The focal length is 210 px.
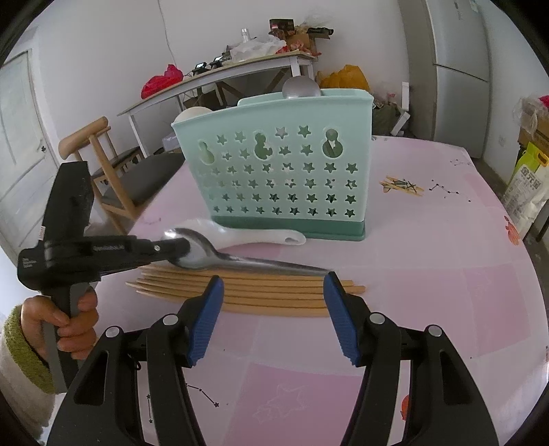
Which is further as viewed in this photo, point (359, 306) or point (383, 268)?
point (383, 268)

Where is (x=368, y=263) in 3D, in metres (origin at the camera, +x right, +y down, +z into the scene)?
(0.094, 0.035, 0.187)

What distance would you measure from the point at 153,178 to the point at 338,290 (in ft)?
2.353

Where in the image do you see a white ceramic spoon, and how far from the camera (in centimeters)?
[247, 237], 23.2 centimeters

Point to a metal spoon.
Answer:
(247, 263)

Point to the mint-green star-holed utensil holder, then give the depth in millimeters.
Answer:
(285, 172), 184 millimeters

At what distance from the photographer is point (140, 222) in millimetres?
319

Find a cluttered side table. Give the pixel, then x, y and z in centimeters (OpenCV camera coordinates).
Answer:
(240, 70), at (-13.5, -68.3, 73.4)

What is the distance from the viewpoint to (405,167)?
30.0cm

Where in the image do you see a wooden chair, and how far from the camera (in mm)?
[103,165], 427 mm

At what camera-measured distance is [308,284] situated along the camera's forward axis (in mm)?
179

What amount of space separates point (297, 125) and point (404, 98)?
77.55 inches

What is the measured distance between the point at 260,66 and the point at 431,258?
3.002 ft

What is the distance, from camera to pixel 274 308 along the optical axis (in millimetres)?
171

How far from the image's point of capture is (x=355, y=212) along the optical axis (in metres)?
0.192

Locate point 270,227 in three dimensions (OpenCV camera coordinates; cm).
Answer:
(-0.1, 0.0, 23.6)

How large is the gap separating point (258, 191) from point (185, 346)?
6.50 inches

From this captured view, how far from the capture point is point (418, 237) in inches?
7.63

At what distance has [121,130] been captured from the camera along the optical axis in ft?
4.692

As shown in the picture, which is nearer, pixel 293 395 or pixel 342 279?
pixel 293 395

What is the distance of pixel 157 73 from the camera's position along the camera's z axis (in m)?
1.609

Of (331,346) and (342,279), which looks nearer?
(331,346)

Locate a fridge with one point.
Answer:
(456, 69)
